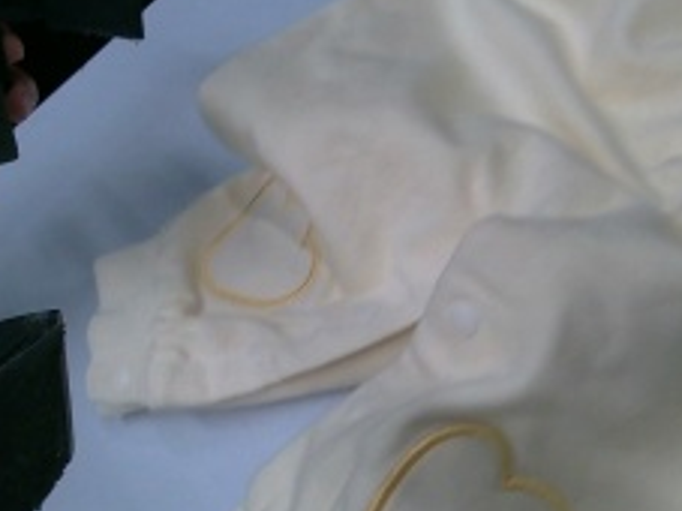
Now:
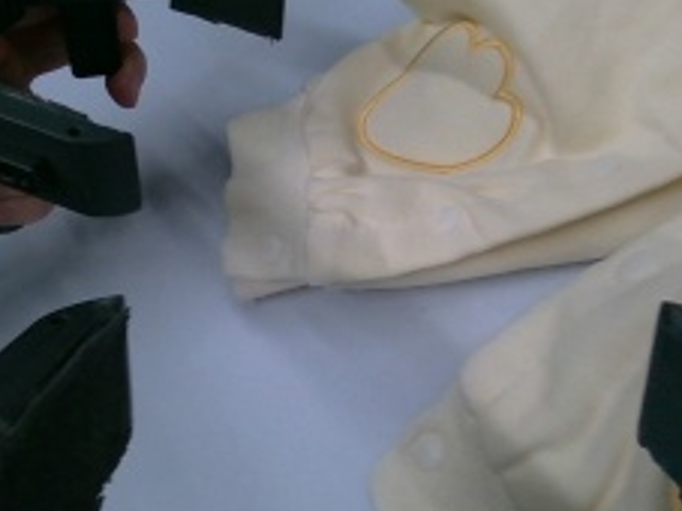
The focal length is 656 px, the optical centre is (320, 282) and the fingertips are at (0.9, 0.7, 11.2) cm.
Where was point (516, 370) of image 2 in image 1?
[279, 488]
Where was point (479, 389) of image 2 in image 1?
[255, 503]
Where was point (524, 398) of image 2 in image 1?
out of view
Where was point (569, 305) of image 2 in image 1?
[314, 436]
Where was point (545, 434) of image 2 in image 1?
out of view
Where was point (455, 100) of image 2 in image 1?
[274, 244]
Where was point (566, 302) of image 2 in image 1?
[314, 433]
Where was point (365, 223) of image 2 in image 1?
[194, 357]
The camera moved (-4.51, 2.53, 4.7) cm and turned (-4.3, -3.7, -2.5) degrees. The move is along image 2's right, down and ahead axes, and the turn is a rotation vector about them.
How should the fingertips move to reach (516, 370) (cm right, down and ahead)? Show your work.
In image 1: (279, 488)
Lens distortion: small
With the camera's turn undone = (279, 488) rotated by (4.3, 3.7, 2.5) degrees = (314, 434)
Disparity in x = 314 - 516 = -202 px
Pixels from centre = 314 - 320 = -6 px
Depth = (focal length * move right - pixels from centre * move ahead) / disparity = (656 * (-4.51) - (-6) * 4.7) / (-202) = (-2958.56 - (-28.2)) / (-202) = -2930.36 / (-202) = 14.5 cm
Right of the camera = (x - centre x) * depth / focal length = (516 - 320) * 14.5 / 656 = 4.3 cm
Down from the camera = (y - centre y) * depth / focal length = (370 - 282) * 14.5 / 656 = 1.9 cm
Offset = (right, down, depth) - fingertips = (4.3, 1.9, 14.5) - (0.9, 0.7, 11.2) = (3.4, 1.2, 3.3) cm
Would the fingertips close on that exact spot? no
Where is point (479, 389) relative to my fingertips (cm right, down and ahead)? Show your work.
In image 1: (255, 503)
Lens distortion: small
With the camera's turn undone = (255, 503) rotated by (4.3, 3.7, 2.5) degrees = (290, 447)
Disparity in x = 290 - 479 = -189 px
Pixels from centre = 290 - 320 = -30 px
Depth = (focal length * move right - pixels from centre * move ahead) / disparity = (656 * (-4.51) - (-30) * 4.7) / (-189) = (-2958.56 - (-141)) / (-189) = -2817.56 / (-189) = 14.9 cm
Right of the camera = (x - centre x) * depth / focal length = (479 - 320) * 14.9 / 656 = 3.6 cm
Down from the camera = (y - centre y) * depth / focal length = (389 - 282) * 14.9 / 656 = 2.4 cm
Offset = (right, down, depth) - fingertips = (3.6, 2.4, 14.9) - (0.9, 0.7, 11.2) = (2.7, 1.7, 3.7) cm
Would the fingertips close on that exact spot? no
